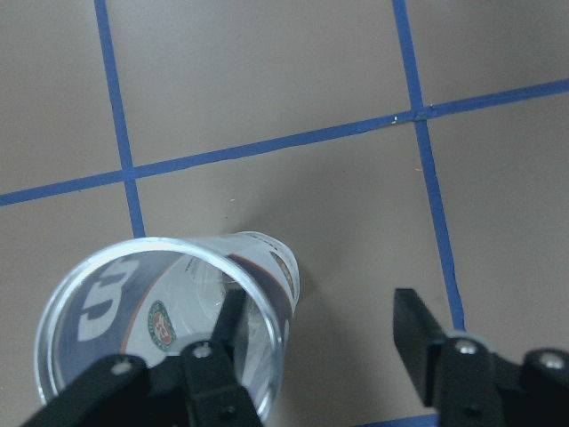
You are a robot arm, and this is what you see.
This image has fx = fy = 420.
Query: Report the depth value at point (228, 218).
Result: 33.7 centimetres
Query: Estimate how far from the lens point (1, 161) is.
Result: 35.1 centimetres
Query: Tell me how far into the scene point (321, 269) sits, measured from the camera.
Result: 33.1 centimetres
